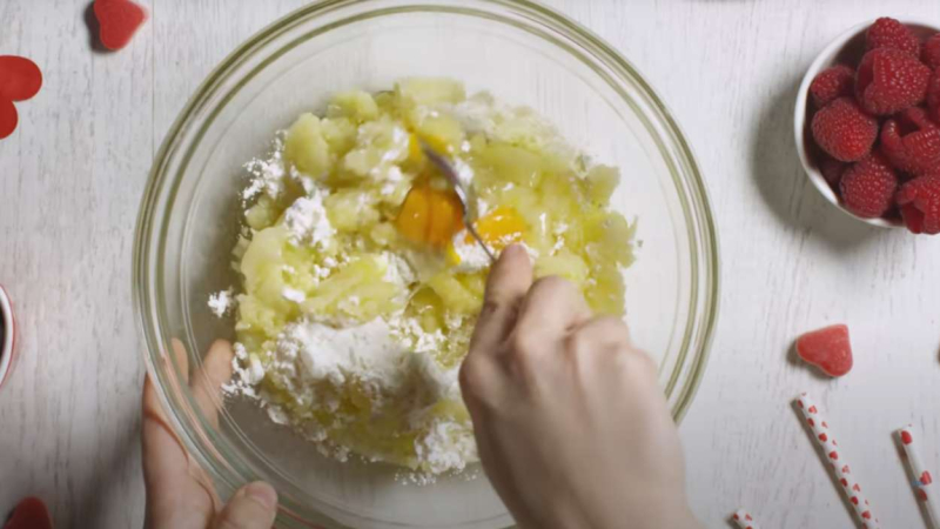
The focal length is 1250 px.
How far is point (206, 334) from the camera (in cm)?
50.8
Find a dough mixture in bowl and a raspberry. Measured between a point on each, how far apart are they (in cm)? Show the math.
Dough mixture in bowl: at (401, 262), depth ≈ 48.9 cm
Raspberry: at (891, 81), depth ≈ 49.7 cm
Offset across the image ≈ 20.8 cm
Depth offset = 49.7 - 48.9 = 0.8 cm
Straight-line distance = √(offset across the image² + depth offset²) = √(20.8² + 0.8²) = 20.8 cm
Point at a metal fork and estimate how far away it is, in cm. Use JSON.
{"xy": [461, 195], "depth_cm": 47.8}
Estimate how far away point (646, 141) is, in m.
0.521
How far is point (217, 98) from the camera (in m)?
0.502
